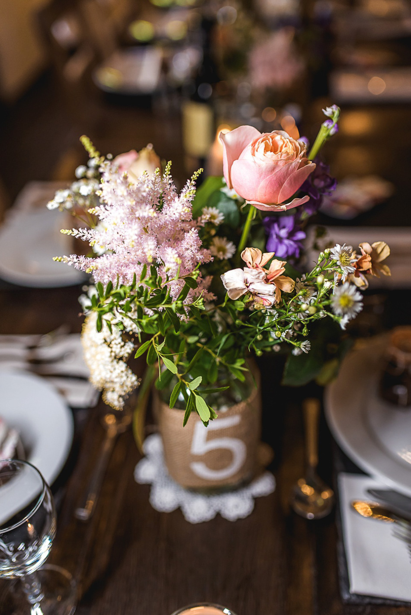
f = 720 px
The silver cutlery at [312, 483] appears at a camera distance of 26.6 inches.
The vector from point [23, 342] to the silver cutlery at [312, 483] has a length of 14.9 inches.
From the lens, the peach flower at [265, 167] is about 19.2 inches away.
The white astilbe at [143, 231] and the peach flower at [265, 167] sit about 3.8 inches from each other.
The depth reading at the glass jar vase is 24.8 inches.
